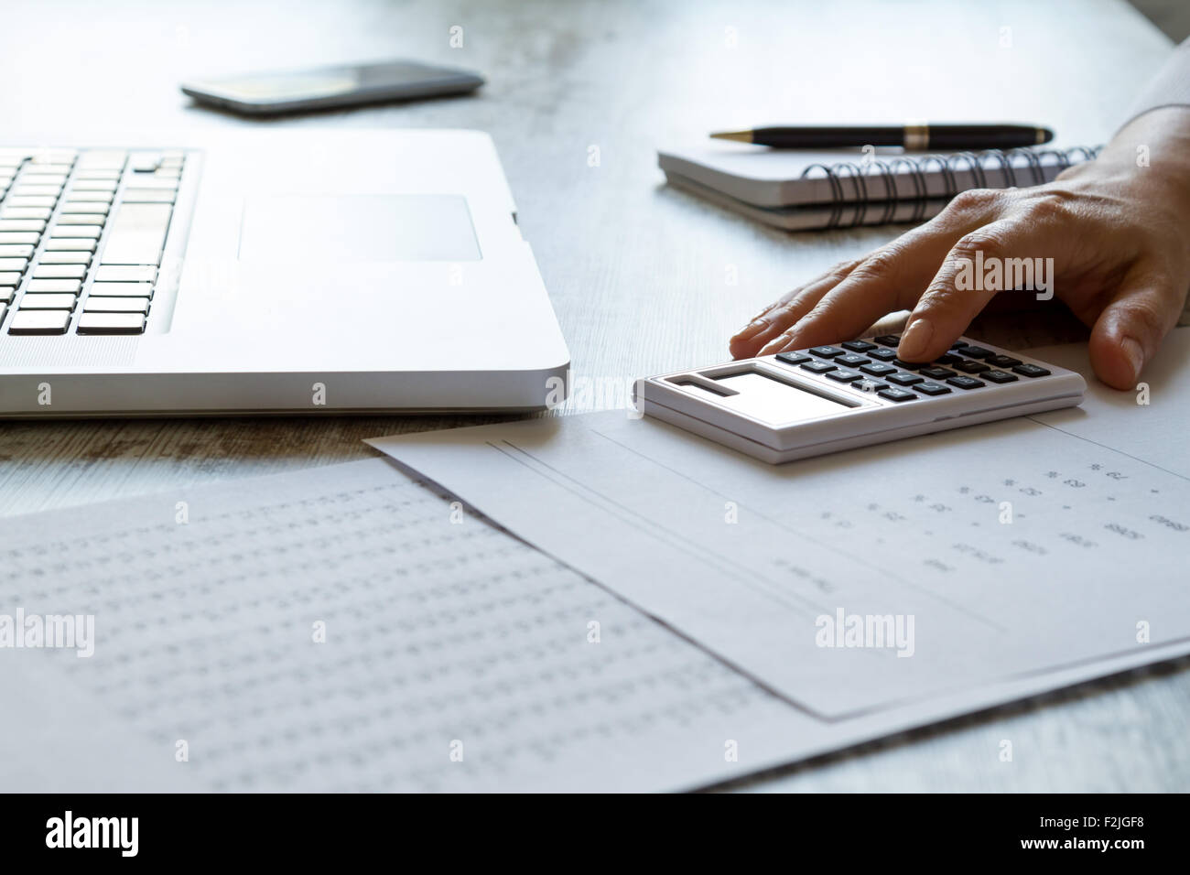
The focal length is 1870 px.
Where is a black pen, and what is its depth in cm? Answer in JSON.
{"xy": [893, 135], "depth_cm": 72.5}
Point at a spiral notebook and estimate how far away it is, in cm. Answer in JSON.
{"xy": [849, 178], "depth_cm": 66.5}
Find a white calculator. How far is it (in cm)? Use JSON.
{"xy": [853, 395], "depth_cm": 48.4}
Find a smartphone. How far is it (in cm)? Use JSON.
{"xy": [332, 87], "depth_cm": 83.1}
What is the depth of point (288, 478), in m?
0.46
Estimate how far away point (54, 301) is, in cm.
49.0
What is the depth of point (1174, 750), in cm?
38.7
